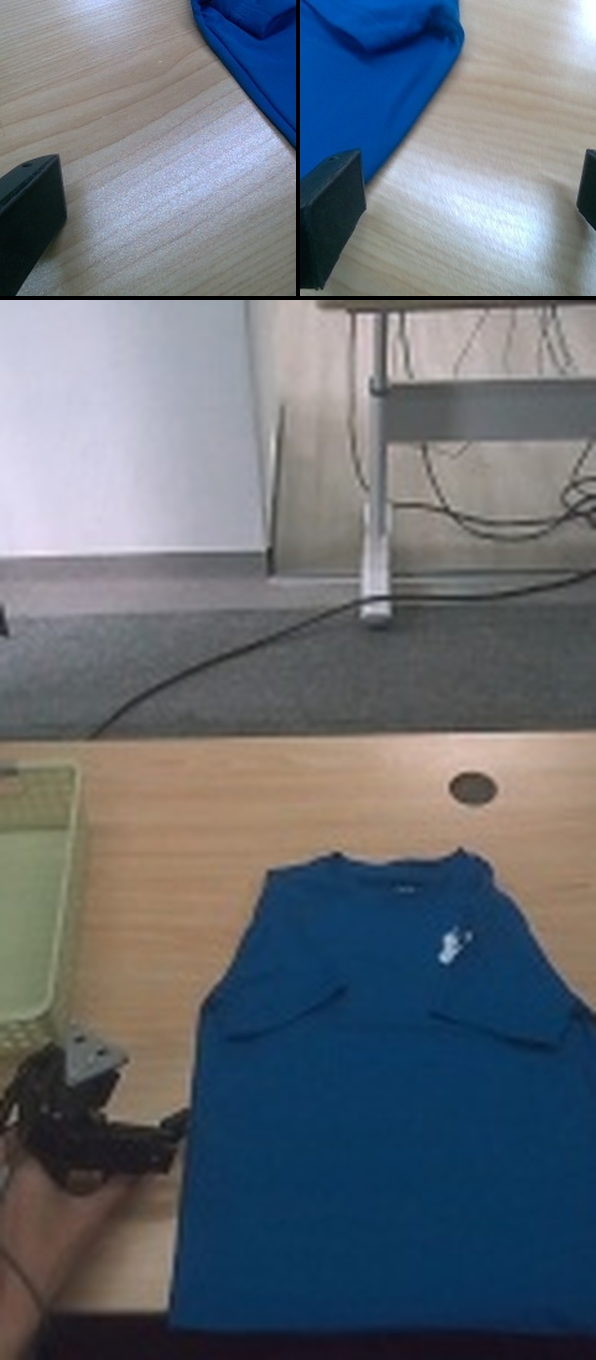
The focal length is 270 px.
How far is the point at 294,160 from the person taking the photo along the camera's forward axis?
10.2 cm

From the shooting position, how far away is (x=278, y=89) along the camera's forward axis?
0.12 meters

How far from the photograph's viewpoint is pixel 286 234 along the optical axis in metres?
0.09

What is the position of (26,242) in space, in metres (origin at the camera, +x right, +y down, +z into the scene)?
(-0.030, 0.023, 0.070)

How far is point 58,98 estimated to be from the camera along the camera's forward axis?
0.411 feet

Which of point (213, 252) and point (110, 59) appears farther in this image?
point (110, 59)

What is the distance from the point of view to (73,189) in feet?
0.35

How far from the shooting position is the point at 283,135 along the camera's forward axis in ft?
0.35

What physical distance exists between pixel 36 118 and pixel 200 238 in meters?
0.09

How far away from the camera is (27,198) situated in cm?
7.0

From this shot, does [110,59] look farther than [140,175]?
Yes

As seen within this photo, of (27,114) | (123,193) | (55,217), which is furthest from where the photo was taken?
(27,114)

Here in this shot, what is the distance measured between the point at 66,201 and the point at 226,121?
72mm

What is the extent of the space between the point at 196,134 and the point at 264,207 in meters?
0.04

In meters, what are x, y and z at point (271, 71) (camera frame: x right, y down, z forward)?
(0.058, -0.036, 0.122)

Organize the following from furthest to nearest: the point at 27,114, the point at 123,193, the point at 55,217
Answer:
the point at 27,114, the point at 123,193, the point at 55,217

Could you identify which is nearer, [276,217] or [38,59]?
[276,217]

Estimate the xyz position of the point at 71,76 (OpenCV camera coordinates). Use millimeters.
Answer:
(-36, -34, 131)

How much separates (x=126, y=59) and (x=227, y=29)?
5.4 centimetres

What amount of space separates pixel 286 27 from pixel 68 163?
0.13 meters

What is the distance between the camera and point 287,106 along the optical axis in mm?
112

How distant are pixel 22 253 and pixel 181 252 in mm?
49

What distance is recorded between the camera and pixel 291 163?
0.10 m
